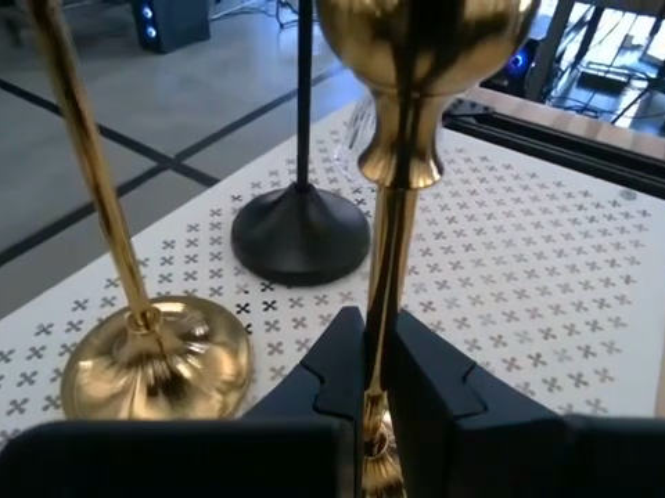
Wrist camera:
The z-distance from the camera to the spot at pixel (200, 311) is 18 centimetres.
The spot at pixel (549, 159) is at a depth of 60 centimetres.
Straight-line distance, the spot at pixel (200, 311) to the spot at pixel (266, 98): 274 centimetres.
